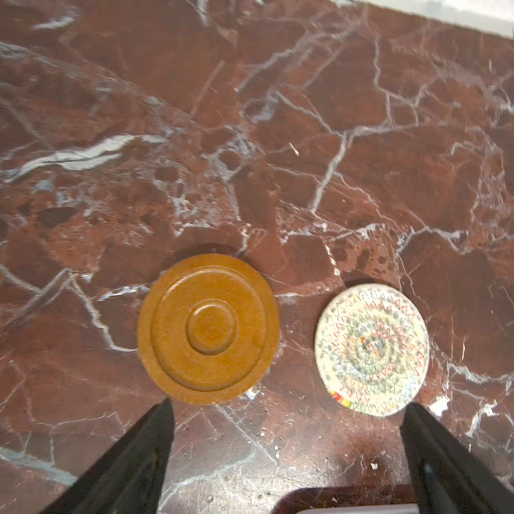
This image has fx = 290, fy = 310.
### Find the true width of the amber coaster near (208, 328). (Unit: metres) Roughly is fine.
around 0.11 m

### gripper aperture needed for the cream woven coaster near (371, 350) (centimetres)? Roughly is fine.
around 11 cm

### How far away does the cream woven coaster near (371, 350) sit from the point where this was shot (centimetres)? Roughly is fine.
around 25 cm

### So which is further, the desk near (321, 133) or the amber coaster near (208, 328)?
the desk

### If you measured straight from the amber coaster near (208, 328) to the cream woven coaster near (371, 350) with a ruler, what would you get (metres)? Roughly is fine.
around 0.14 m

